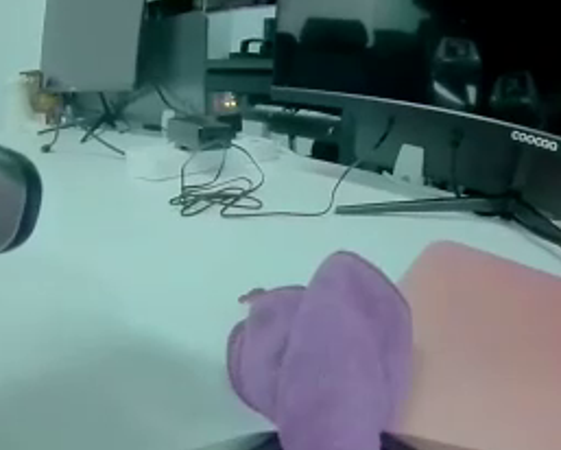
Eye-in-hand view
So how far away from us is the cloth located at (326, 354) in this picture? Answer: Close to 9.9 cm.
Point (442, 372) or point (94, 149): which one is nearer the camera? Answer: Point (442, 372) is closest.
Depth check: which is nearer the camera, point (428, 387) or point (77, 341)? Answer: Going with point (428, 387).
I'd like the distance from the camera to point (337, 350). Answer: Around 10.0 cm.
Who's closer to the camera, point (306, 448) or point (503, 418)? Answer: Point (306, 448), by the look of it.
